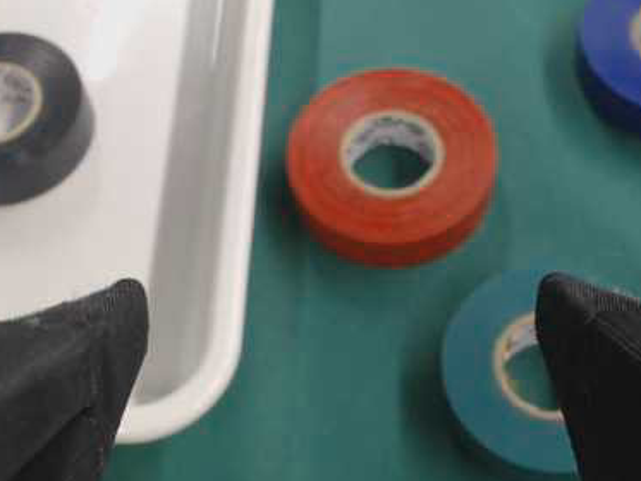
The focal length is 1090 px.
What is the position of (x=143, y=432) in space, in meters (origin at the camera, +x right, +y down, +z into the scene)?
(-0.052, 0.056, 0.319)

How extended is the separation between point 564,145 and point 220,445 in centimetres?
16.8

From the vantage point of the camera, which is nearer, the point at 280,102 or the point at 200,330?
the point at 200,330

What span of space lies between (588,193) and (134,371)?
10.52 inches

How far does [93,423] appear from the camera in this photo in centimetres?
14.6

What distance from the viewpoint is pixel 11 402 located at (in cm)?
11.7

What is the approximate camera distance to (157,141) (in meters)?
0.42

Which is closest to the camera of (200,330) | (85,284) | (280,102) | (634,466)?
(634,466)

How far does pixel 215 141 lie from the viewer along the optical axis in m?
0.41

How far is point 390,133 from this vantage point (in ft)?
1.32

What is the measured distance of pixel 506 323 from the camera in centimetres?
35.4

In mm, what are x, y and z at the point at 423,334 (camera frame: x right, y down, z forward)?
(35, 32, 373)

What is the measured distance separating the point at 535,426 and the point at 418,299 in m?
0.07

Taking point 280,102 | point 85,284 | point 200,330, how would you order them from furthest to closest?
point 280,102 > point 85,284 > point 200,330

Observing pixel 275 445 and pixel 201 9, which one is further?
pixel 201 9

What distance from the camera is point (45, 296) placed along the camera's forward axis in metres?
0.39

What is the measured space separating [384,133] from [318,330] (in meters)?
0.08

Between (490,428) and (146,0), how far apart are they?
23.2 cm

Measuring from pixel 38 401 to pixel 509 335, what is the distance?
0.25 metres

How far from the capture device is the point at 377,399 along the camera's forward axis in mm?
363

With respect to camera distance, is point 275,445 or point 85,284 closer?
point 275,445

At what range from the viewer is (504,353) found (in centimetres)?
35.0

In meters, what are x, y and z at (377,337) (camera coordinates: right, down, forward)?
(0.019, 0.033, 0.374)
